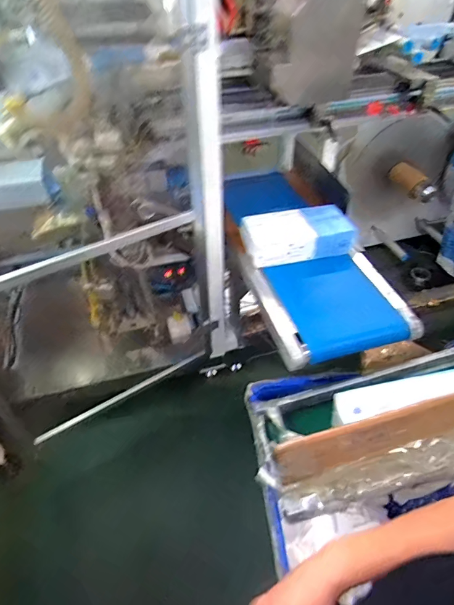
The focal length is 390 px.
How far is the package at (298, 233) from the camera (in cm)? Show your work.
Opposite edges: (243, 245), (355, 228)
True span ≈ 35.0 cm
Span in the image = √((355 − 243)² + (245 − 228)²) = 113 px
Distance = focal length × true span / span in the image = 390 × 35.0 / 113 = 120.8 cm
